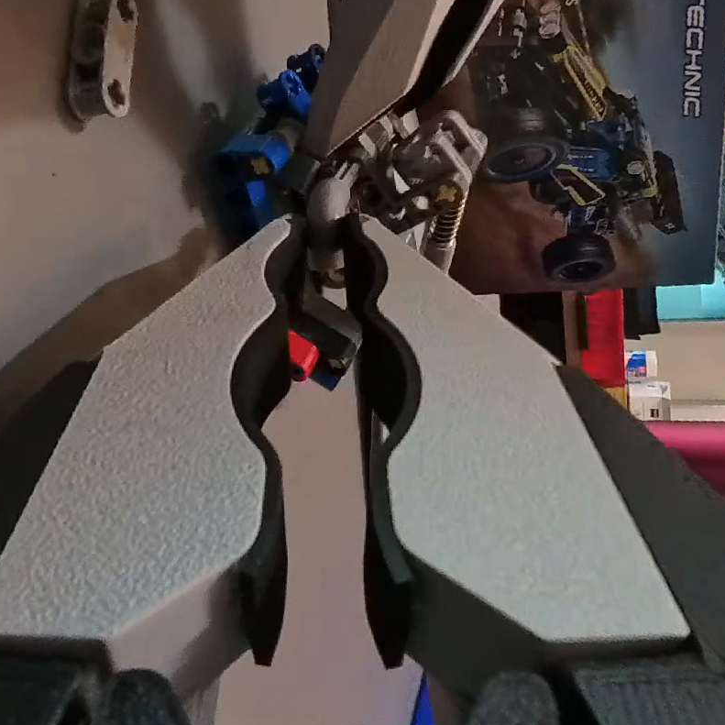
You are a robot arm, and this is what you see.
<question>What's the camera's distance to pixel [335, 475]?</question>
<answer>24 cm</answer>
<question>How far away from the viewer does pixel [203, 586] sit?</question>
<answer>7 cm</answer>
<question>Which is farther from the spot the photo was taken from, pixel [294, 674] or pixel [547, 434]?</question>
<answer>Pixel [294, 674]</answer>
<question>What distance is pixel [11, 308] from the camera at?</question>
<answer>11 cm</answer>
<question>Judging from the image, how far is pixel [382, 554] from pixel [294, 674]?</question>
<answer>15 cm</answer>
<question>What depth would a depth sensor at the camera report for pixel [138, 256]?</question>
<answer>14 cm</answer>
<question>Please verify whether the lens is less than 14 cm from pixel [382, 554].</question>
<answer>Yes</answer>
